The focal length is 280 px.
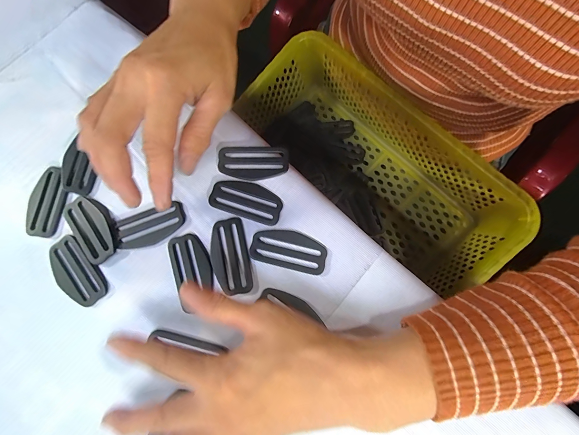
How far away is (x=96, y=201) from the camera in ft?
0.772

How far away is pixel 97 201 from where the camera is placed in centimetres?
23.6

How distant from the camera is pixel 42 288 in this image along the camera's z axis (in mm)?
221

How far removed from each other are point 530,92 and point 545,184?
0.918 ft

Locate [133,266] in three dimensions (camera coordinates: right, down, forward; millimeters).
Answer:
(-124, 39, 224)

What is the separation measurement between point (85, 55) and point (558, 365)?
42.4 cm

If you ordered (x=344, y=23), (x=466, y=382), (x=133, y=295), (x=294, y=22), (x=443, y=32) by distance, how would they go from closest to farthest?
(x=466, y=382), (x=443, y=32), (x=133, y=295), (x=344, y=23), (x=294, y=22)

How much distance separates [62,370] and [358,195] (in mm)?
361

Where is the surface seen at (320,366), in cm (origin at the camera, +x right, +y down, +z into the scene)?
(1.7, 8.0, 15.2)

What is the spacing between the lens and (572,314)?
15.0cm

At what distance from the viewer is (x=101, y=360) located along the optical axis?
0.209m

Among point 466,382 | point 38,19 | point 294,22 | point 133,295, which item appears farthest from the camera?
point 294,22

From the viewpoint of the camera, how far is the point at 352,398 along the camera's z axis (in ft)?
0.485

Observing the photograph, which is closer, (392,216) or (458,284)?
(458,284)

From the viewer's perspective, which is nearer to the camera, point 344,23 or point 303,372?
point 303,372

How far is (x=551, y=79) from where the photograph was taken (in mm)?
166

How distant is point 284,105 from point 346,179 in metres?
0.144

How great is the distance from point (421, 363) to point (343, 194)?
0.918 feet

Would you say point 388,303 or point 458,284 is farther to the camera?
point 458,284

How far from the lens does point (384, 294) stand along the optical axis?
0.703 ft

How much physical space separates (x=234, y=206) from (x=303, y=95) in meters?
0.274

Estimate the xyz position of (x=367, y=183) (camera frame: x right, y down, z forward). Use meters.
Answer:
(0.113, -0.048, 0.406)

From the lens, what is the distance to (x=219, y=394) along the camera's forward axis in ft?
0.502
